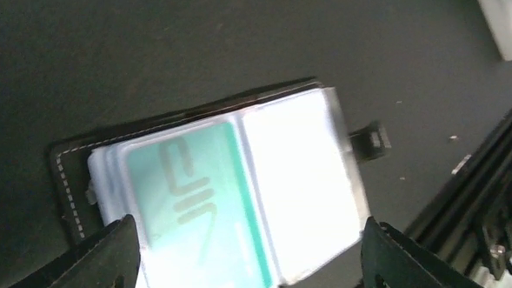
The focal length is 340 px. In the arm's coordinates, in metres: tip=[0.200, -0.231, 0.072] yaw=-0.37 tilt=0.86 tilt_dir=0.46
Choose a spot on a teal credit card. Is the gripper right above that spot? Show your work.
Teal credit card: at (204, 261)
Where the gripper would land: (171, 218)
Offset right in the picture ≈ 0.016 m
Offset up in the picture ≈ -0.019 m
Picture right, in the arm's axes = (cos(yaw), sin(yaw)) = (cos(-0.37), sin(-0.37)) = (0.932, -0.362)
Picture up, in the arm's axes = (-sin(yaw), cos(yaw)) = (0.362, 0.932)
Move = offset right × picture right + offset up × picture up = 0.016 × (0.932, -0.362) + (-0.019) × (0.362, 0.932) = (0.008, -0.024) m
Target = tip + move = (0.200, -0.231) + (0.008, -0.024) = (0.208, -0.255) m
Length of the move = √(0.008² + (-0.024)²) = 0.025 m
Lined up (within 0.02 m)? 0.025 ≥ 0.02, so no
